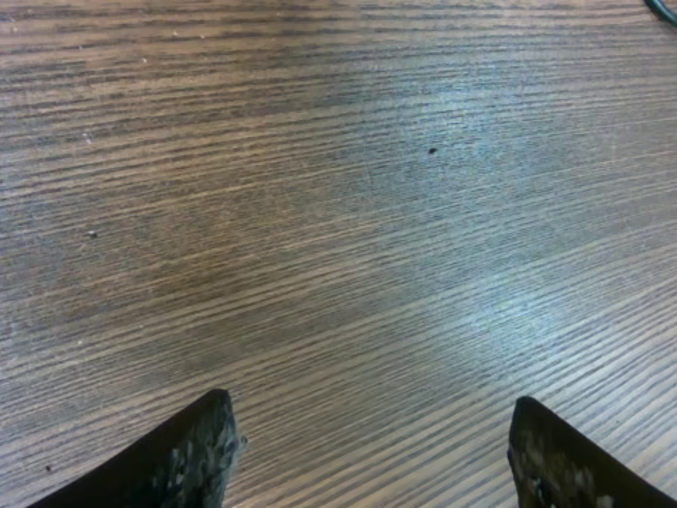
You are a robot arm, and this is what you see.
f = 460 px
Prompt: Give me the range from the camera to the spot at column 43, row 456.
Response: It's 11.7 cm away.

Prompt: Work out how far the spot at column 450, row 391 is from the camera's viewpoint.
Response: That's 16.8 cm.

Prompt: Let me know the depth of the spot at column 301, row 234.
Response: Around 13.1 cm.

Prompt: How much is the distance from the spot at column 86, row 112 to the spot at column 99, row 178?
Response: I get 1.4 cm.

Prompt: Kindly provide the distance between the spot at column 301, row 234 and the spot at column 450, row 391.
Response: My estimate is 8.6 cm.

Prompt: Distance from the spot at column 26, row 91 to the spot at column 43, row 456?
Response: Roughly 8.5 cm.

